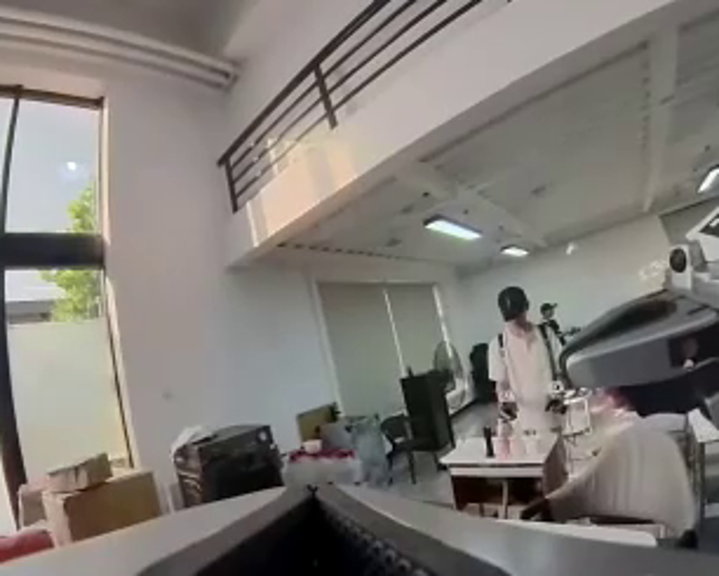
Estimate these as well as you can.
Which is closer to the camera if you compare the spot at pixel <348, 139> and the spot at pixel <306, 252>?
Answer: the spot at pixel <348, 139>
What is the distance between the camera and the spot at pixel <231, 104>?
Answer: approximately 3.90 m
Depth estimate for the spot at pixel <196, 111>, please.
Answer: approximately 3.73 m
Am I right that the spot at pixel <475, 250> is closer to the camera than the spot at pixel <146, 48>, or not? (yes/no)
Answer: no
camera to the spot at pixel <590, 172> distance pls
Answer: approximately 3.72 m
